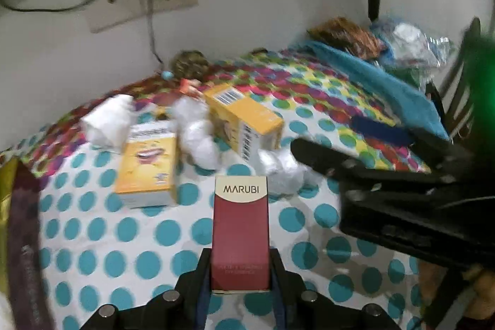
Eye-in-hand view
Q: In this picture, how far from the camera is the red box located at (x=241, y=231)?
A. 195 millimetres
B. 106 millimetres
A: B. 106 millimetres
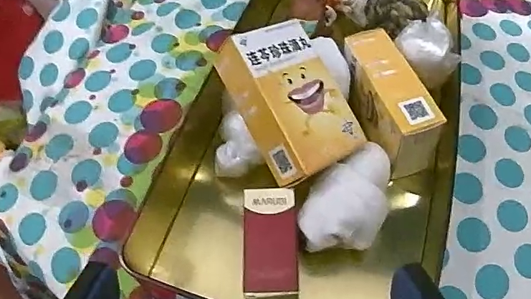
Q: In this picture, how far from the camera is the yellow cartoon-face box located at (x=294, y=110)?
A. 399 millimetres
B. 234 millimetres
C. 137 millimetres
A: B. 234 millimetres
